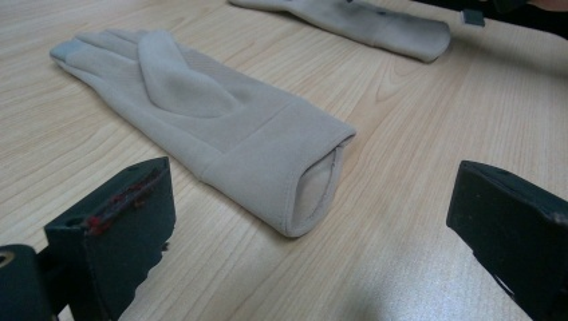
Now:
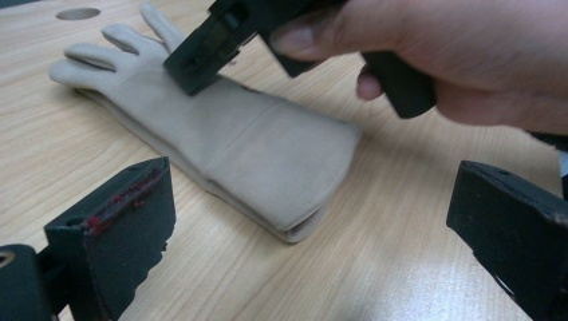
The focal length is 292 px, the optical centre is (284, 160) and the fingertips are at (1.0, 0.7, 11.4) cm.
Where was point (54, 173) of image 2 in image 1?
[35, 160]
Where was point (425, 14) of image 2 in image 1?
out of view
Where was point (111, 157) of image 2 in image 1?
[99, 143]
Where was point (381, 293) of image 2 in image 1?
[388, 292]
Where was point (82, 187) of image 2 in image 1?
[66, 176]
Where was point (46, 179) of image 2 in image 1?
[26, 167]
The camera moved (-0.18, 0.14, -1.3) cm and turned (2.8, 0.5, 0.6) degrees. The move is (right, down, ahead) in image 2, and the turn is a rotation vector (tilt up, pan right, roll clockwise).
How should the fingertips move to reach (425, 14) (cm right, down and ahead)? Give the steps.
Match in image 1: out of view, so can't triangulate
Estimated depth ≈ 10.8 cm
Right of the camera = (x − centre x) × depth / focal length = (425 − 284) × 10.8 / 292 = 5.2 cm
Down from the camera = (y − centre y) × depth / focal length = (14 − 160) × 10.8 / 292 = -5.4 cm
Offset = (right, down, depth) − fingertips = (5.2, -5.4, 10.8) − (1.0, 0.7, 11.4) = (4.2, -6.1, -0.6) cm
Between the fingers? no
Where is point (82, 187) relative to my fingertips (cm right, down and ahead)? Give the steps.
Match in image 1: (66, 176)
Lens distortion: small
Without the rotation = (66, 176) rotated by (-2.8, -0.5, -0.6) degrees = (61, 193)
Parallax in x = 61 − 82 = -21 px
Pixels from centre = 61 − 284 = -223 px
Depth = (focal length × move right − pixels from centre × move ahead) / parallax = (292 × (-0.18) − (-223) × (-1.3)) / (-21) = (-52.56 − 289.9) / (-21) = -342.46 / (-21) = 16.3 cm
Right of the camera = (x − centre x) × depth / focal length = (82 − 284) × 16.3 / 292 = -11.3 cm
Down from the camera = (y − centre y) × depth / focal length = (187 − 160) × 16.3 / 292 = 1.5 cm
Offset = (right, down, depth) − fingertips = (-11.3, 1.5, 16.3) − (1.0, 0.7, 11.4) = (-12.3, 0.8, 4.9) cm
Between the fingers? no
